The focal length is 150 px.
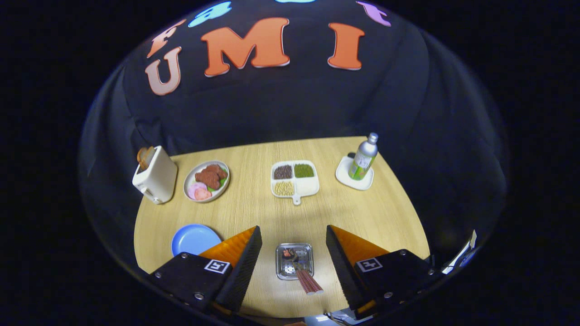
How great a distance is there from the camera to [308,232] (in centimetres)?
36.1

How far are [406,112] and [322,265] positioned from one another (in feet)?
2.845

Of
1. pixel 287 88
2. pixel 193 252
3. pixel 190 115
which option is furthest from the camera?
pixel 190 115

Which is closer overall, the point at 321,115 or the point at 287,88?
the point at 287,88

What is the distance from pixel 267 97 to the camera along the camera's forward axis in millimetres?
537

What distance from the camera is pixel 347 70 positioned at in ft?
1.423

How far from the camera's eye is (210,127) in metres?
0.633

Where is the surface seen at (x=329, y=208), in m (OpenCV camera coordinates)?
(0.105, 0.133, 0.408)

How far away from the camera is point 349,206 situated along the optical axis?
0.406 metres

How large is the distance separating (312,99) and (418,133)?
62.0 centimetres

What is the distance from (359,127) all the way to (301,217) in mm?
573

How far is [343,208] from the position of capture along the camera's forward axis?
0.404 metres

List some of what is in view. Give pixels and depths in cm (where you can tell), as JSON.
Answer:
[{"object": "blue plate", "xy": [194, 239], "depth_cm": 32.4}, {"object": "red-handled utensil", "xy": [309, 281]}, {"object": "green-labelled bottle", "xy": [364, 157], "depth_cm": 37.6}, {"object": "white four-part divided tray", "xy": [295, 179], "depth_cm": 48.1}, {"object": "cutlery holder", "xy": [295, 261]}, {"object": "small white dish", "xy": [348, 181], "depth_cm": 46.7}]

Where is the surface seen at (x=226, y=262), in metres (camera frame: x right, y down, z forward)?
(-0.042, 0.068, 0.068)

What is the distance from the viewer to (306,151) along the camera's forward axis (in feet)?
2.005

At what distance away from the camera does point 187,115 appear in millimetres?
555

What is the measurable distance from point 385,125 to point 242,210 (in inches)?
31.28

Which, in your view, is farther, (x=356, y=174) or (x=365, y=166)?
(x=356, y=174)
